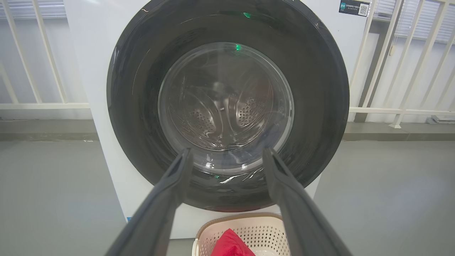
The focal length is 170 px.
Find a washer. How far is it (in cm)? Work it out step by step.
Pixel: (214, 75)
Edges: (94, 119), (346, 119)
Size in the image = 346 - 94 = 252 px
Physical size ≈ 56.3 cm
Distance = focal length * physical size / size in the image = 170 * 56.3 / 252 = 38.0 cm
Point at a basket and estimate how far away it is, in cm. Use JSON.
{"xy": [258, 228], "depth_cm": 56.7}
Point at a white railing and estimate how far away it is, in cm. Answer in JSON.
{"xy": [64, 105], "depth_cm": 124.4}
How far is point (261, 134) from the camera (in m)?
0.477
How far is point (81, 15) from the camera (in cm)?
31.1
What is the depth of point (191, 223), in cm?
56.2
